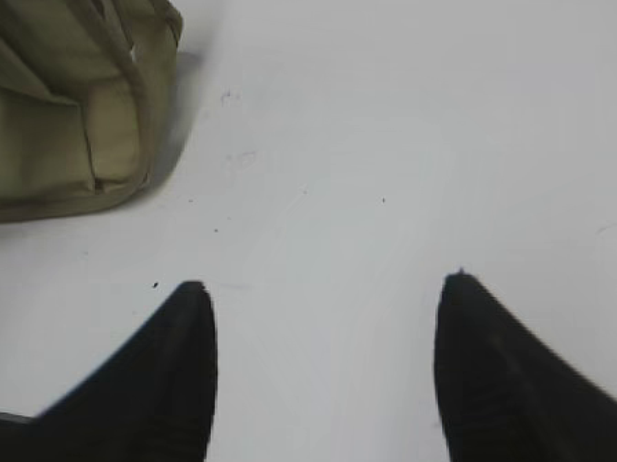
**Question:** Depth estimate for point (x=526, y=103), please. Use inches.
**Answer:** 18.0 in.

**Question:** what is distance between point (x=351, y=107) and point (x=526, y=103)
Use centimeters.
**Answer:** 12.0 cm.

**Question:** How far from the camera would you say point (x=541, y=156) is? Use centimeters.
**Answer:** 43.1 cm.

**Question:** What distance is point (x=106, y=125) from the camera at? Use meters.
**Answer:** 0.409 m.

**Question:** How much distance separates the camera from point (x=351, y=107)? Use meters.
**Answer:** 0.468 m.

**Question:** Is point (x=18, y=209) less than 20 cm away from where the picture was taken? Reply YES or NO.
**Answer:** NO.

